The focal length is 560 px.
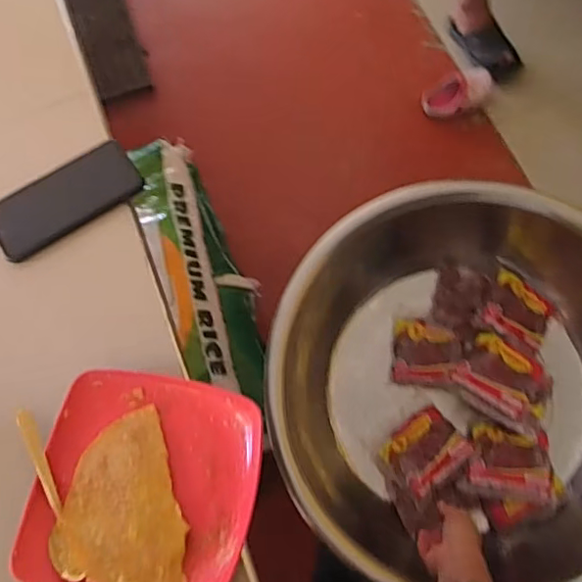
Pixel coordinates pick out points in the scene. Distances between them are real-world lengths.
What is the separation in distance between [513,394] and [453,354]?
0.120m

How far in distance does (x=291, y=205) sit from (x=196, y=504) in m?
1.819

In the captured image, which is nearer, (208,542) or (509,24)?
(208,542)

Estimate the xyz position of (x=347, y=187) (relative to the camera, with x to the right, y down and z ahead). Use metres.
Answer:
(0.217, -0.395, 2.116)

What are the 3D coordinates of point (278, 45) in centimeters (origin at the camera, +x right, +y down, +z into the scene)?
(-4.4, -91.5, 207.0)

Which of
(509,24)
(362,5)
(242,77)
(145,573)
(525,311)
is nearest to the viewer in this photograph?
(145,573)

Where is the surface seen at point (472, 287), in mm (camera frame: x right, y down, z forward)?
(328, -6, 987)

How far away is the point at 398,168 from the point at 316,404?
1220 millimetres

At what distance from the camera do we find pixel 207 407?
0.559 metres

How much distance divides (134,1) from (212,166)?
0.671 metres

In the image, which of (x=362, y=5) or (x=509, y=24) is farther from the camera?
(x=362, y=5)

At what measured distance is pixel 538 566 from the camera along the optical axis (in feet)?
2.853

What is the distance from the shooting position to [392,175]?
1.966 meters

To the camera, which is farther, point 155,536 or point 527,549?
point 527,549

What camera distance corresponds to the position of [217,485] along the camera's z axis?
53.9cm

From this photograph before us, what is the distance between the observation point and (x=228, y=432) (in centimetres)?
54.8

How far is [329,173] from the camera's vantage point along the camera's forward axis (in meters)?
2.147

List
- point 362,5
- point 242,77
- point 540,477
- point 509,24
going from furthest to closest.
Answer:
point 242,77 → point 362,5 → point 509,24 → point 540,477

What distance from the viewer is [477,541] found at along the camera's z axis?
2.131 ft

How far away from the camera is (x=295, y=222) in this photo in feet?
7.509

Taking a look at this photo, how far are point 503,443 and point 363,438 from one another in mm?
228

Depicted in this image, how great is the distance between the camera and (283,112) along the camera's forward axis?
215.5 centimetres

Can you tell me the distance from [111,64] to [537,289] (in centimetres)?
145.2
